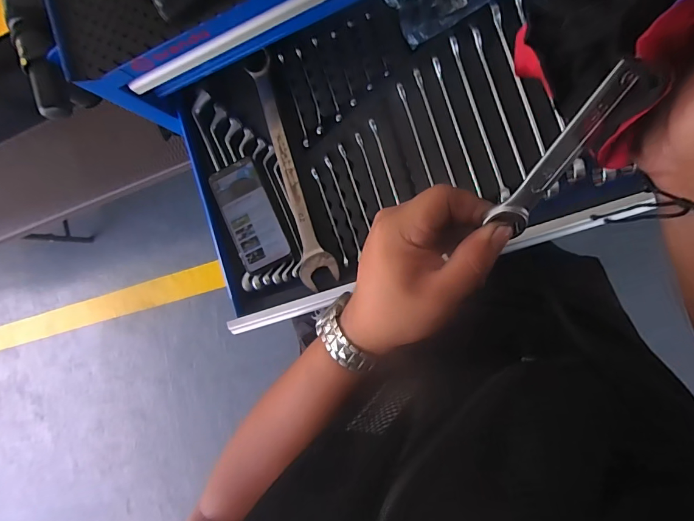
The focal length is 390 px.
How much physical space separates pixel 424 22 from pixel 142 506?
201.7 cm

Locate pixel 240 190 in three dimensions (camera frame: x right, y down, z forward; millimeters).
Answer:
(-157, -104, 572)

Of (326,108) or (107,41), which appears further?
(326,108)

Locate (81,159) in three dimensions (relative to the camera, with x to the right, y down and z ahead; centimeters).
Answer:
(-88.5, -33.9, 127.9)

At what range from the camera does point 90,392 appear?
1.705m

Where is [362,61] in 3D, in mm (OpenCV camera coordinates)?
(22, -276, 544)

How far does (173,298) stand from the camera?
4.891 feet

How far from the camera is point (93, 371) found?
168.4 cm

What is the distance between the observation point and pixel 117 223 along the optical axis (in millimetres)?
1560

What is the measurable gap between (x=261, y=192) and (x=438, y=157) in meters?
0.254

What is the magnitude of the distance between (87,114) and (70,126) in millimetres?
70

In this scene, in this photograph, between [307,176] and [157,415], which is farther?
[157,415]

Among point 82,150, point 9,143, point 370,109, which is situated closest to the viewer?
point 370,109

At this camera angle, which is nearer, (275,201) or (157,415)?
(275,201)

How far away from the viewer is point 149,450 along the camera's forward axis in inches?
63.37

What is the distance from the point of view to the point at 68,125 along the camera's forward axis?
121.2cm

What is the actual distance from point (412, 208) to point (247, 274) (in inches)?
15.25

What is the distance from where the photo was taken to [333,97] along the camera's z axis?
0.553m

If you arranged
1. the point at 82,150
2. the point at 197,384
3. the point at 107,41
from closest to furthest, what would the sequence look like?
the point at 107,41, the point at 82,150, the point at 197,384

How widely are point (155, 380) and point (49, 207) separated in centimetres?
76.9

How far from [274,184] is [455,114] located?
0.267m

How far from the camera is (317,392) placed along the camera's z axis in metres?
0.290

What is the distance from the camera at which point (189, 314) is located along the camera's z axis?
148.6cm
